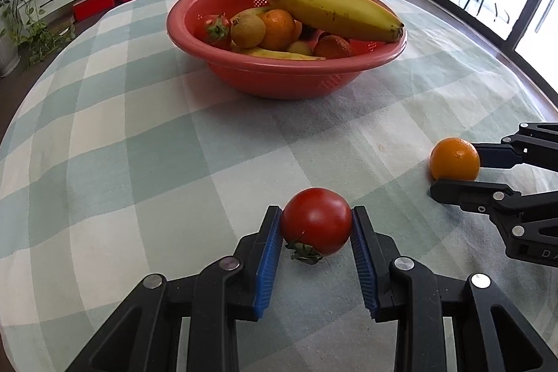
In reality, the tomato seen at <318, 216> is 0.031 metres wide.
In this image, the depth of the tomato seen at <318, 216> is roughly 0.103 metres.
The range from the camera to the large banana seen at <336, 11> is 0.165 metres.
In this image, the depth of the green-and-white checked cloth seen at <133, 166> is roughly 0.140 metres.
